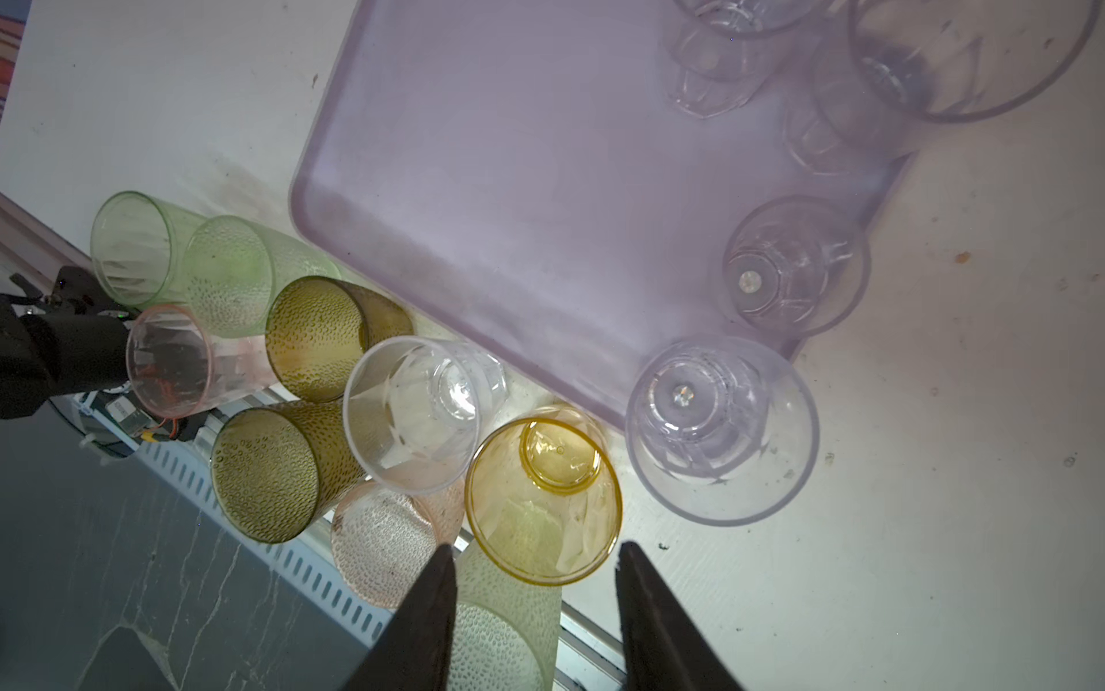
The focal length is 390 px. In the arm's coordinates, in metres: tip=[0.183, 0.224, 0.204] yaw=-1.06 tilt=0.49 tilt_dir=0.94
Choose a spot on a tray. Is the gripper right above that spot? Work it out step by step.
Tray: at (508, 181)
Spot straight below the gripper: (582, 411)
Error right in the picture ≈ -0.054 m
Error up in the picture ≈ 0.157 m
Picture right, in the arm's axes = (cos(yaw), sin(yaw)) = (cos(-1.06), sin(-1.06)) = (0.489, -0.872)
Picture up, in the arm's axes = (-sin(yaw), cos(yaw)) = (0.872, 0.489)
Move = error right × picture right + error up × picture up = -0.054 × (0.489, -0.872) + 0.157 × (0.872, 0.489) = (0.110, 0.124) m
Goal = tip + move = (0.183, 0.224) + (0.110, 0.124) = (0.293, 0.348) m
Distance to move = √(0.110² + 0.124²) = 0.166 m
Lined up (within 0.02 m)? 0.166 ≥ 0.02, so no
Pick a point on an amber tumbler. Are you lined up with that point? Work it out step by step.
Amber tumbler: at (285, 466)
Spot straight below the gripper: (582, 411)
Error right in the picture ≈ -0.164 m
Error up in the picture ≈ -0.018 m
Picture right, in the arm's axes = (cos(yaw), sin(yaw)) = (cos(-1.06), sin(-1.06)) = (0.489, -0.872)
Picture up, in the arm's axes = (-sin(yaw), cos(yaw)) = (0.872, 0.489)
Move = error right × picture right + error up × picture up = -0.164 × (0.489, -0.872) + (-0.018) × (0.872, 0.489) = (-0.096, 0.134) m
Goal = tip + move = (0.183, 0.224) + (-0.096, 0.134) = (0.087, 0.358) m
Distance to move = √((-0.096)² + 0.134²) = 0.165 m
Lined up (within 0.02 m)? 0.165 ≥ 0.02, so no
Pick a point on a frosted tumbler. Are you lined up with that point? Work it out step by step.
Frosted tumbler: at (220, 375)
Spot straight below the gripper: (582, 411)
Error right in the picture ≈ -0.240 m
Error up in the picture ≈ 0.027 m
Picture right, in the arm's axes = (cos(yaw), sin(yaw)) = (cos(-1.06), sin(-1.06)) = (0.489, -0.872)
Picture up, in the arm's axes = (-sin(yaw), cos(yaw)) = (0.872, 0.489)
Move = error right × picture right + error up × picture up = -0.240 × (0.489, -0.872) + 0.027 × (0.872, 0.489) = (-0.094, 0.222) m
Goal = tip + move = (0.183, 0.224) + (-0.094, 0.222) = (0.089, 0.446) m
Distance to move = √((-0.094)² + 0.222²) = 0.241 m
Lined up (within 0.02 m)? 0.241 ≥ 0.02, so no
